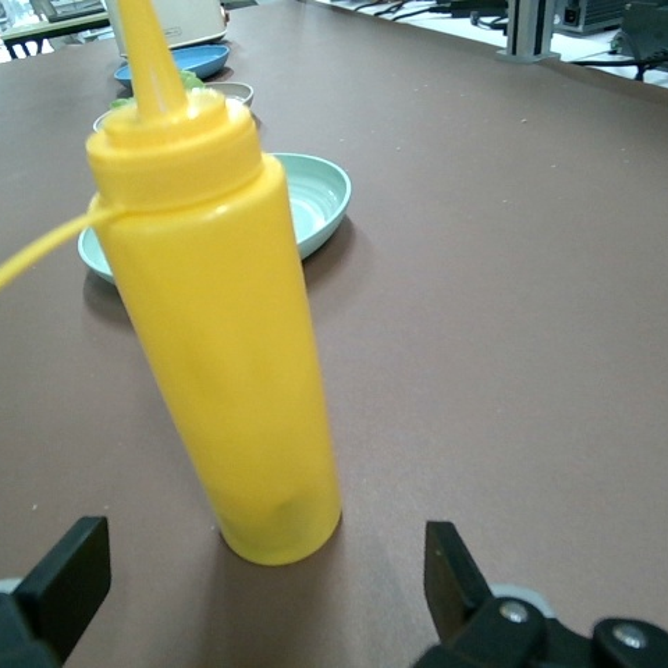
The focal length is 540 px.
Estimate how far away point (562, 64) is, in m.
0.628
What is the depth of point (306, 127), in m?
0.593
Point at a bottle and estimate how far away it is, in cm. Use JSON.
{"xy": [201, 253], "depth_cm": 11.3}
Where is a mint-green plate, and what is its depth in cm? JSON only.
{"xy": [319, 181], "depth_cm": 42.3}
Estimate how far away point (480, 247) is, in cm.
34.2
